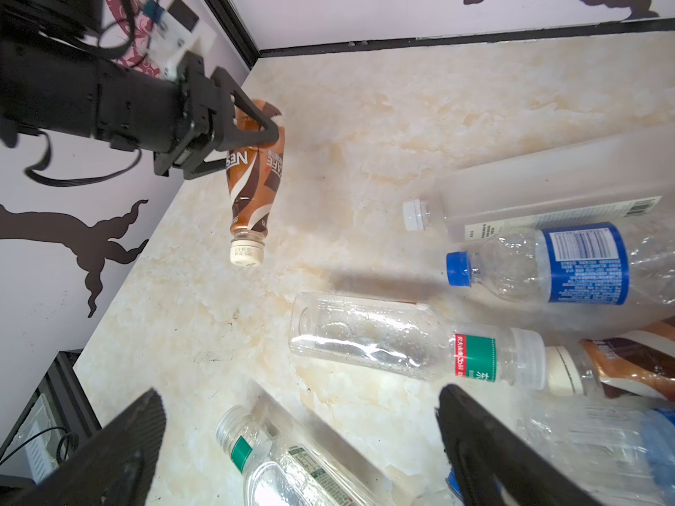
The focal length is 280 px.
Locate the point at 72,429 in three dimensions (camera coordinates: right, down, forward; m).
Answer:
(-0.423, 0.264, 0.410)

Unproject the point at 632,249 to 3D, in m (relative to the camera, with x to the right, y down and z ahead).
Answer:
(0.201, -0.003, 0.226)

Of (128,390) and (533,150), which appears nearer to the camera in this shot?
(533,150)

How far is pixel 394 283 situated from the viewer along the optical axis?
1.078 ft

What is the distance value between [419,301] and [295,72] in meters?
0.465

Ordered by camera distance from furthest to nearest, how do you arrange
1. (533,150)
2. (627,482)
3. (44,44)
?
(533,150) > (627,482) > (44,44)

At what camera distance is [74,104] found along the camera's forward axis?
0.165 meters

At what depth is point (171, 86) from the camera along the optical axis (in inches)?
8.52

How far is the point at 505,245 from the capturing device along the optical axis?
26.3 centimetres

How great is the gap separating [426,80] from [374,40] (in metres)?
0.163

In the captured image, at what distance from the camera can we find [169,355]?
0.404 m

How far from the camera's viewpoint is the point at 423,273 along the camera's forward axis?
0.322 m

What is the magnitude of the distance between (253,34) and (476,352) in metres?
0.705

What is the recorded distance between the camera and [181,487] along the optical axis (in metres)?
0.329

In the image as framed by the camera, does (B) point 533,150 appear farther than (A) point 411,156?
No

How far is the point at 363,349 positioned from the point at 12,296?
23.51 inches

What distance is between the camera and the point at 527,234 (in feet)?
0.841
